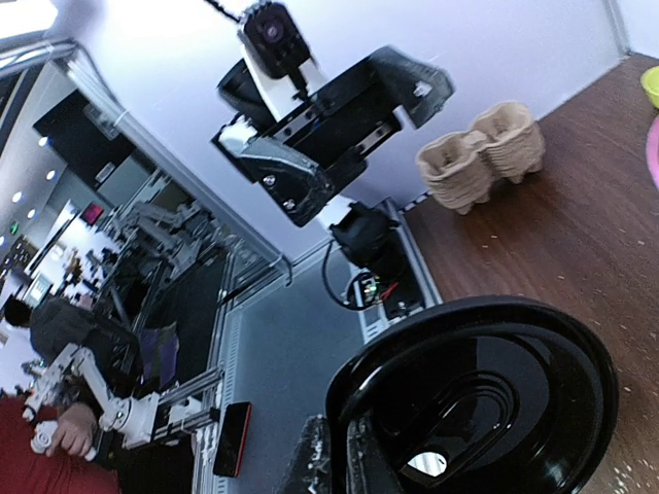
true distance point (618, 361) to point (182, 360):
284cm
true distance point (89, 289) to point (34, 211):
129cm
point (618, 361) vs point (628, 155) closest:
Point (618, 361)
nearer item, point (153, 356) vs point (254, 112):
Point (254, 112)
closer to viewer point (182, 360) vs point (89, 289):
Point (182, 360)
